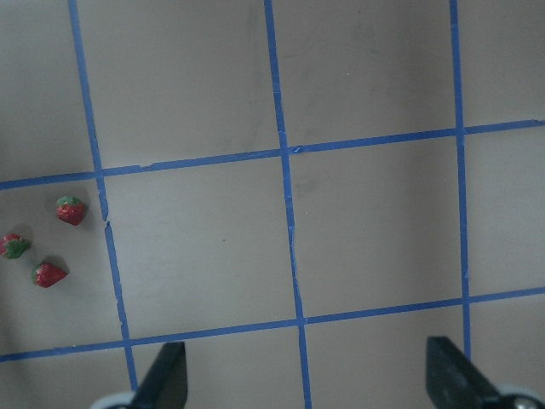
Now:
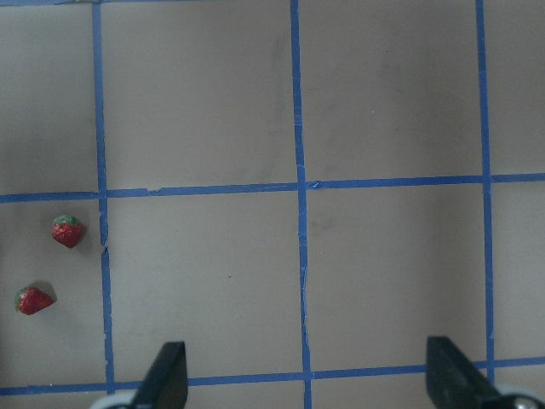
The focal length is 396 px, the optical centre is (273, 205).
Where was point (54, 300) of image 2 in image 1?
[67, 272]
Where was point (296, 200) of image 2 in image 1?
[280, 165]
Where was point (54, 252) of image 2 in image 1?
[61, 230]
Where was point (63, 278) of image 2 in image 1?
[72, 252]
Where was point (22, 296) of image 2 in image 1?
[38, 272]
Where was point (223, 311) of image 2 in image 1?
[221, 271]
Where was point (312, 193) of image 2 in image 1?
[294, 158]
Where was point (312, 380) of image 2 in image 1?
[306, 325]
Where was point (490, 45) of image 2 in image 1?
out of view
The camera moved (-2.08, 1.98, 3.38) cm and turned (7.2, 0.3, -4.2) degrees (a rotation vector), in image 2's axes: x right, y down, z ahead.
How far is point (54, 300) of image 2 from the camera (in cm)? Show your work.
Same point in image 1: (67, 272)
Lens distortion: small
Without the rotation = (67, 272) rotated by (-7.2, -0.3, 4.2) degrees = (52, 309)
Shift in y = 309 - 300 = 9 px, too small to triangulate
Depth by eye ≈ 48.0 cm
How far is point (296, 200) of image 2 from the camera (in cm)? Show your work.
Same point in image 1: (280, 165)
Lens distortion: small
Without the rotation = (280, 165) rotated by (-7.2, -0.3, 4.2) degrees = (279, 215)
Shift in x = 279 - 296 = -17 px
Pixels from centre = 279 - 273 = 6 px
Depth = (focal length * move right - pixels from centre * move ahead) / shift = (396 * (-2.08) - 6 * 3.38) / (-17) = (-823.68 - 20.28) / (-17) = -843.96 / (-17) = 49.6 cm
